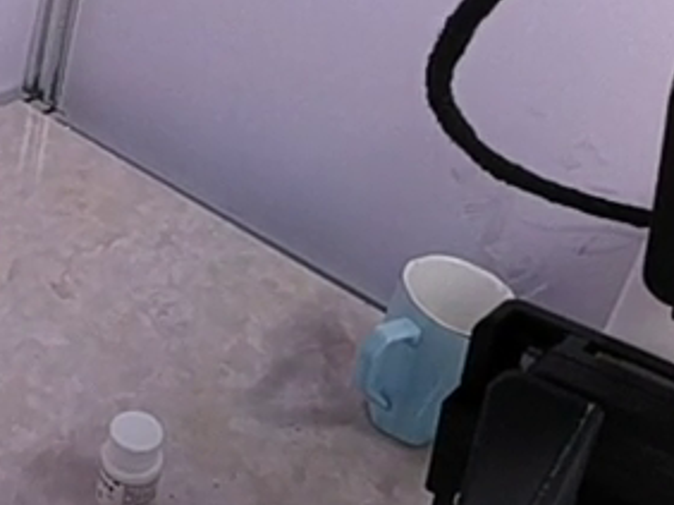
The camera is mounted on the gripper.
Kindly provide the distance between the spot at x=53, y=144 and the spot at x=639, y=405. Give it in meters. 0.688 m
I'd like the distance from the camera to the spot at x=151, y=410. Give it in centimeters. 52.1 cm
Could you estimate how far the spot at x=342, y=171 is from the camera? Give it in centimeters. 75.2 cm
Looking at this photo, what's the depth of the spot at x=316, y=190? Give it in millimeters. 772 mm
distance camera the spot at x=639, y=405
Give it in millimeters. 146 mm
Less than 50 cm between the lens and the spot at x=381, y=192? no
